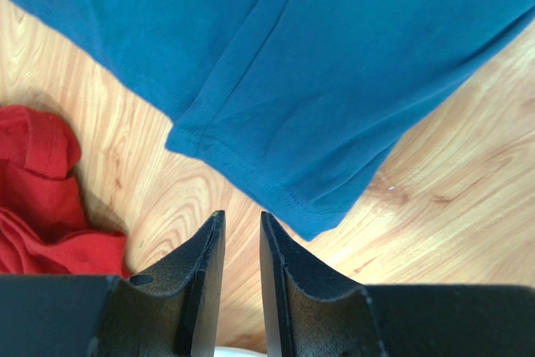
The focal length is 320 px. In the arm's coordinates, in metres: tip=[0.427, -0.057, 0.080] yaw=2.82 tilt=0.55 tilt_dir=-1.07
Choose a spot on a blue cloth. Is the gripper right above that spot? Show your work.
Blue cloth: pixel (293, 83)
Spot straight below the gripper: (287, 164)
Offset right in the picture: about -0.001 m
Offset up in the picture: about 0.049 m
Picture right, in the arm's axes = (cos(yaw), sin(yaw)) = (cos(2.82), sin(2.82)) = (-0.949, 0.316)
Picture up, in the arm's axes = (-sin(yaw), cos(yaw)) = (-0.316, -0.949)
Move = offset right * picture right + offset up * picture up = -0.001 * (-0.949, 0.316) + 0.049 * (-0.316, -0.949) = (-0.015, -0.047) m
Target = tip + move = (0.427, -0.057) + (-0.015, -0.047) = (0.412, -0.104) m
Length of the move = sqrt((-0.015)^2 + (-0.047)^2) = 0.049 m
Lined up (within 0.02 m)? 0.049 >= 0.02, so no
